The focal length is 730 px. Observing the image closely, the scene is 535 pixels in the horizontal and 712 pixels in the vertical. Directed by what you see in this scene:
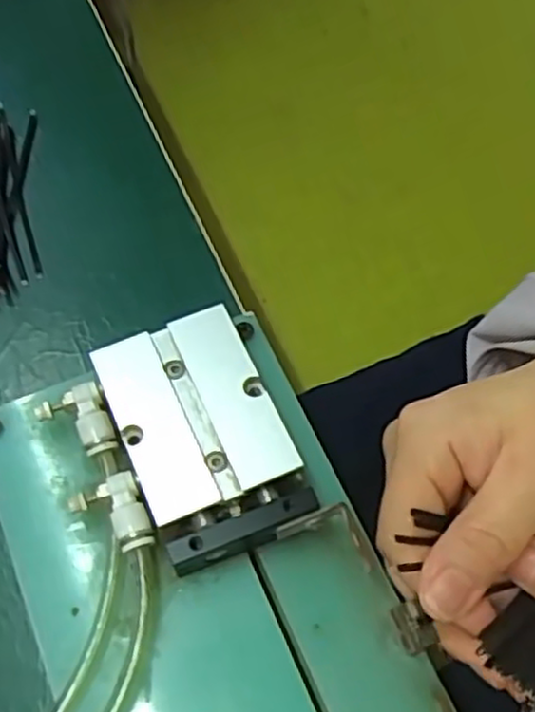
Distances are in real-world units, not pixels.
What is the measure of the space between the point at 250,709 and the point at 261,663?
1.5 cm

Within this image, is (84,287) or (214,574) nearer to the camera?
(214,574)

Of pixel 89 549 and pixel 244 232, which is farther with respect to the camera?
pixel 244 232

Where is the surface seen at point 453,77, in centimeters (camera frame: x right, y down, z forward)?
(38.1, -56.7, 157.7)

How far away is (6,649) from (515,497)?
0.605 ft

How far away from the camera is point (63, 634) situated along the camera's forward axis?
0.792 ft

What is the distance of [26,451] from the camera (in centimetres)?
27.3

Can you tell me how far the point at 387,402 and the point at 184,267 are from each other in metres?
0.263

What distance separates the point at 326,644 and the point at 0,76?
31.3cm

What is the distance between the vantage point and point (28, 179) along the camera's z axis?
351mm

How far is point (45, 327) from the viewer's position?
12.30 inches

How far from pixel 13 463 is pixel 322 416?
30.6 centimetres

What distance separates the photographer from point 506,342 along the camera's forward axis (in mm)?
455

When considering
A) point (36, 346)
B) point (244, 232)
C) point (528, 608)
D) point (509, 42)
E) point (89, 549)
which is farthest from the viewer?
point (509, 42)

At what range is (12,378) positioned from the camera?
11.85 inches

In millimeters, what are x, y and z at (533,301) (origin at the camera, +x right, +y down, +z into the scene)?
(171, -34, 483)

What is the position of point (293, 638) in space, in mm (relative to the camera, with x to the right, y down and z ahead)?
(9, 97, 243)

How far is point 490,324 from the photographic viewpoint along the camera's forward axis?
0.480 metres

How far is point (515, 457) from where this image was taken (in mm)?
235

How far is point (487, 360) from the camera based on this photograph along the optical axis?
45.4 centimetres

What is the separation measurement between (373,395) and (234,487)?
315 millimetres

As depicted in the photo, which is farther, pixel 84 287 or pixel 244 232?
pixel 244 232

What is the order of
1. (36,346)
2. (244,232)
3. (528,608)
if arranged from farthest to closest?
(244,232) → (36,346) → (528,608)
